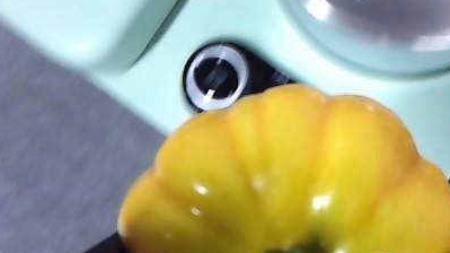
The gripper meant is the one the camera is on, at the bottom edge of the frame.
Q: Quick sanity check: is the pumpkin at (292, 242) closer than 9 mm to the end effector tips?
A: No.
